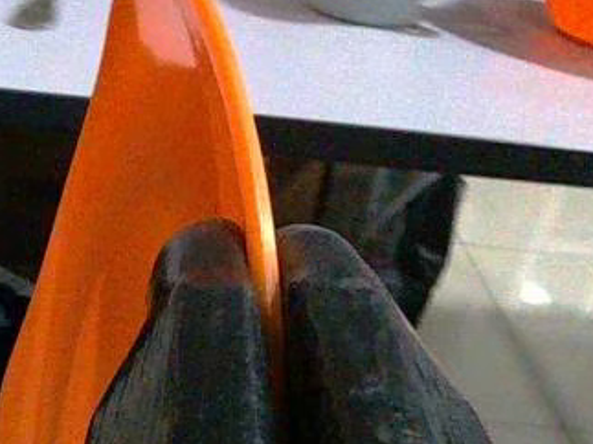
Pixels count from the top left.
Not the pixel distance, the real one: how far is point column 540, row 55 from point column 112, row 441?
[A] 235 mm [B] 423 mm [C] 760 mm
B

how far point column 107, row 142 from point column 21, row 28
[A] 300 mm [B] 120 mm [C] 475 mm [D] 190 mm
D

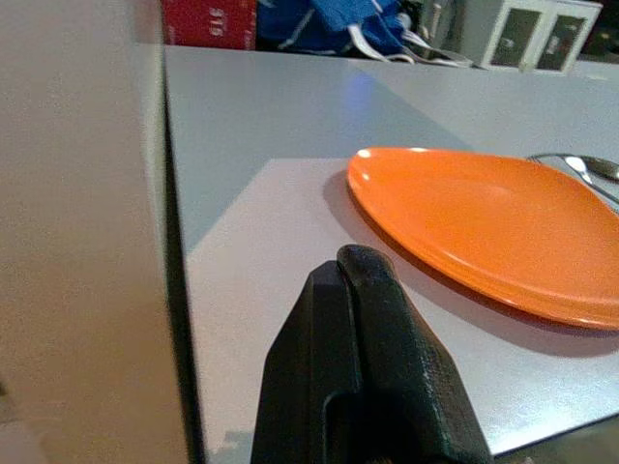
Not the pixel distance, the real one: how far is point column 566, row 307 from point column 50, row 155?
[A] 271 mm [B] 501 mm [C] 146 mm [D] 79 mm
A

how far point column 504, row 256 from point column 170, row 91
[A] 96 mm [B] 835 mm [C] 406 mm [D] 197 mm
C

